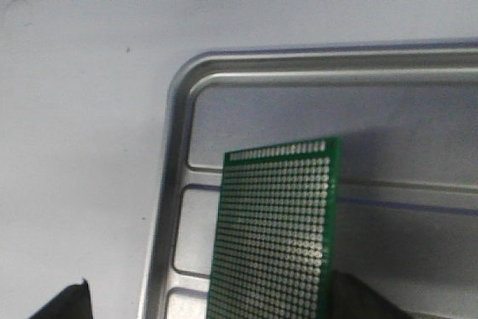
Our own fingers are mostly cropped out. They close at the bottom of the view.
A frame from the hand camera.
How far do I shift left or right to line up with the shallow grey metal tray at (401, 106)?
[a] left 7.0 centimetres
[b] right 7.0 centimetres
b
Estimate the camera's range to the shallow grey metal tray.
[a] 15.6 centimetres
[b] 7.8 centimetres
a
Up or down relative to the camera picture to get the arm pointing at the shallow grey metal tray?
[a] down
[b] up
b
